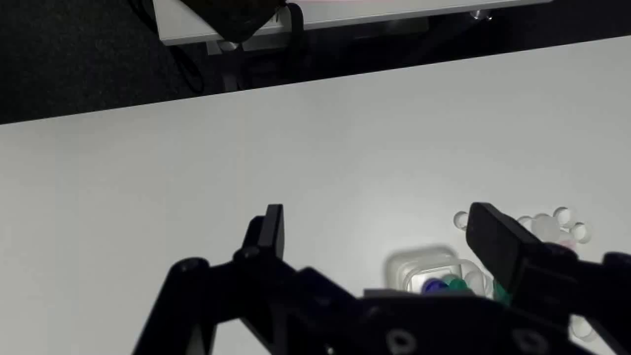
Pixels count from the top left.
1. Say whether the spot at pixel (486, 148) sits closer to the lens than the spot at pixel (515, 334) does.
No.
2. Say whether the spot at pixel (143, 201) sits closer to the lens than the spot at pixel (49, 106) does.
Yes.
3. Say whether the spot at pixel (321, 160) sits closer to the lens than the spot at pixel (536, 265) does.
No.
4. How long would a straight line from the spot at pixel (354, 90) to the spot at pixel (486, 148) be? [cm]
The 3D distance between the spot at pixel (354, 90) and the spot at pixel (486, 148) comes to 22.7 cm.
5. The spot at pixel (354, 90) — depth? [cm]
The distance between the lens and the spot at pixel (354, 90) is 50.5 cm.
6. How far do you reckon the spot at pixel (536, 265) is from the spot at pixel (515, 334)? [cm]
The Euclidean distance from the spot at pixel (536, 265) to the spot at pixel (515, 334) measures 4.5 cm.
